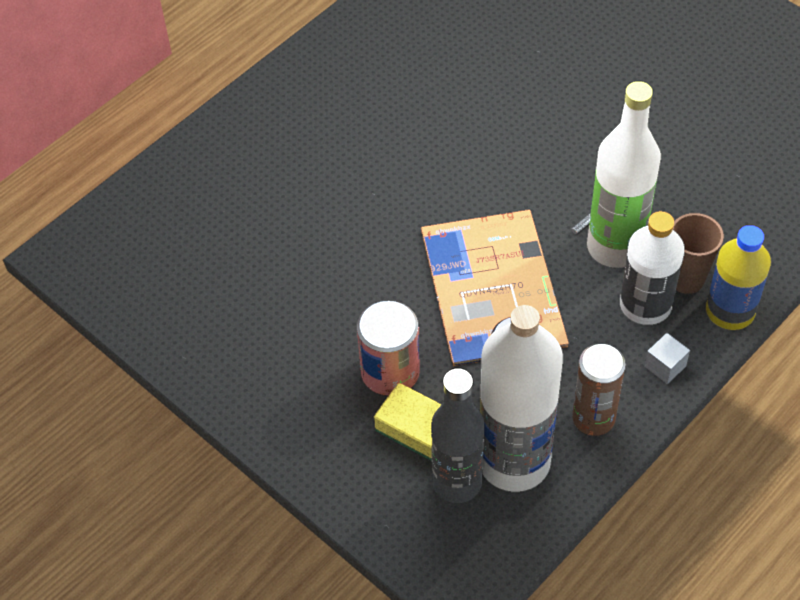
- Give the depth of the sponge at pixel column 407, row 419 relative to the camera.
- Relative to the camera, the sponge at pixel column 407, row 419 sits at a depth of 182 cm.
- Quick one: the surface at column 674, row 447 or the can at pixel column 388, row 346, which is farther out from the camera?
- Of the can at pixel column 388, row 346 and the surface at column 674, row 447, the more distant from the viewpoint is the surface at column 674, row 447.
- Depth ordering question: the surface at column 300, row 7 in front of the bottle at pixel column 519, row 401 relative to the camera? Yes or no?
- No.
- how far the bottle at pixel column 519, row 401 from the sponge at pixel column 407, row 419
- Taking depth into account, the bottle at pixel column 519, row 401 and the sponge at pixel column 407, row 419 are 23 cm apart.
- Of the two, the surface at column 467, row 387 and the surface at column 263, row 79, which is closest to the camera?
- The nearer to the camera, of the surface at column 467, row 387 and the surface at column 263, row 79, is the surface at column 467, row 387.
- Now determine: the surface at column 58, row 189 or the surface at column 411, row 381, which is farther from the camera?
- For the surface at column 58, row 189 versus the surface at column 411, row 381, the deeper object is the surface at column 58, row 189.
- How far apart, point to point, are the can at pixel column 388, row 346 and the surface at column 58, row 189?
- Straight-line distance, the can at pixel column 388, row 346 to the surface at column 58, row 189: 134 cm.
